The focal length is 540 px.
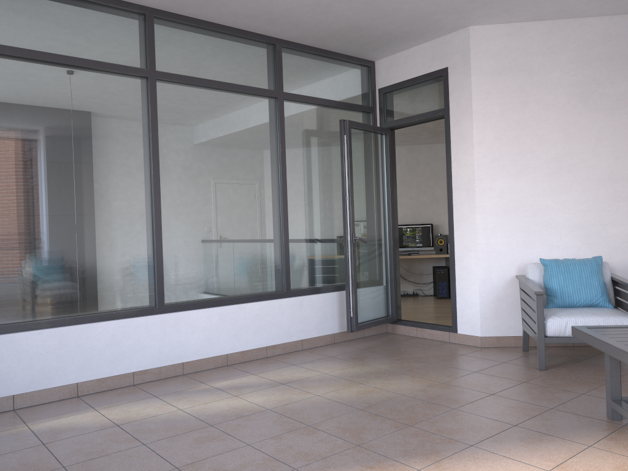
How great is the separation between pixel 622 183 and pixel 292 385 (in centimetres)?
336

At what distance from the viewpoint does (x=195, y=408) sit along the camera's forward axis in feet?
11.3

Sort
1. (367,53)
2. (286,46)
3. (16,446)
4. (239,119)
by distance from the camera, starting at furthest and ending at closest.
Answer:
(367,53)
(286,46)
(239,119)
(16,446)

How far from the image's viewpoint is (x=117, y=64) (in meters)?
4.08

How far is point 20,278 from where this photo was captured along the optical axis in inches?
144

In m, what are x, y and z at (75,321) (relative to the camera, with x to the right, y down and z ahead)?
(-1.69, 0.61, 3.85)

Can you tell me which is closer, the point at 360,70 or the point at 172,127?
the point at 172,127

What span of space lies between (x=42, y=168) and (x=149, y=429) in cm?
195

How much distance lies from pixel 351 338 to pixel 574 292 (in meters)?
2.13

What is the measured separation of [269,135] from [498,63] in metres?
2.16

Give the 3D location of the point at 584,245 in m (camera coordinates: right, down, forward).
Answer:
(2.39, 0.08, 4.81)

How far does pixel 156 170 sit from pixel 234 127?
2.78ft

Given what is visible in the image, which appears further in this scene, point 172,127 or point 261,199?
point 261,199

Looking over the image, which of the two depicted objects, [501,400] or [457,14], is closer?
[501,400]

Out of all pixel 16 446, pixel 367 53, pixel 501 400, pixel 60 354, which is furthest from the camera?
pixel 367 53

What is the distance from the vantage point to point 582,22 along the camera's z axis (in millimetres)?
4799

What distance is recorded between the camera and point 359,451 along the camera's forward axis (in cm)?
269

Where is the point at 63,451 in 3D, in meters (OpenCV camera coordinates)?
(-1.30, 1.12, 2.83)

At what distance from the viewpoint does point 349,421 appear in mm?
3119

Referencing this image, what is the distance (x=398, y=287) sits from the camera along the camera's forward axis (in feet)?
19.2

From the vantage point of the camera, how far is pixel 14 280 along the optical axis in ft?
11.9

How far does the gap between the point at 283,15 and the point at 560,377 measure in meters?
3.53

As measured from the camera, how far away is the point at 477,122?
4898 mm
